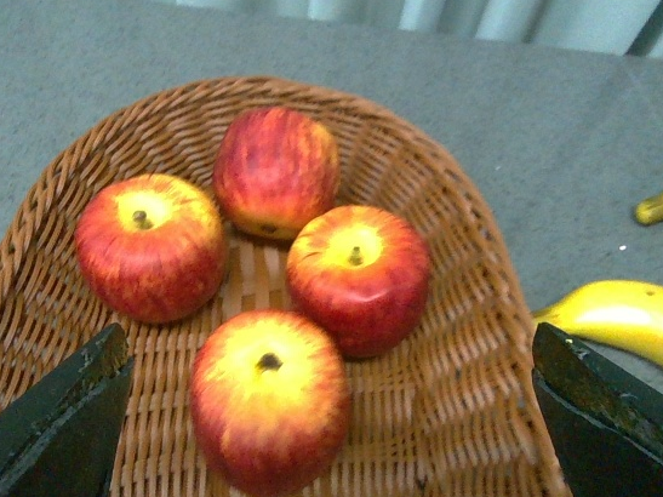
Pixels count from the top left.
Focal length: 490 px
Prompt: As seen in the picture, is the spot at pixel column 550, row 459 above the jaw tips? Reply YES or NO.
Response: NO.

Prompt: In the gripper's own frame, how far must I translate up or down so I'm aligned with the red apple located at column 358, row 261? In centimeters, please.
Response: 5.1 cm down.

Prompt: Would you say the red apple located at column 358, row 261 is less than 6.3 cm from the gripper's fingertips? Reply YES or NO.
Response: NO.

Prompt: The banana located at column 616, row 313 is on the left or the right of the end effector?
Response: Right.

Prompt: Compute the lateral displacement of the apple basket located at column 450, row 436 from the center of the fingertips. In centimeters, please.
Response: 6.8 cm to the right.

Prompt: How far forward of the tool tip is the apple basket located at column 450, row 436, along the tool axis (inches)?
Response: 2.5 in.

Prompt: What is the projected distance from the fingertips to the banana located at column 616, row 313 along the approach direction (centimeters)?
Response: 12.7 cm.

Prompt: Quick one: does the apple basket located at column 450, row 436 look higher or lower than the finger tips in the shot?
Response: Lower.

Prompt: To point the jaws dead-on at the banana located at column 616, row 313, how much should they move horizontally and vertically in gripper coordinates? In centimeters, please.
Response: 17.7 cm to the right, 10.2 cm down.

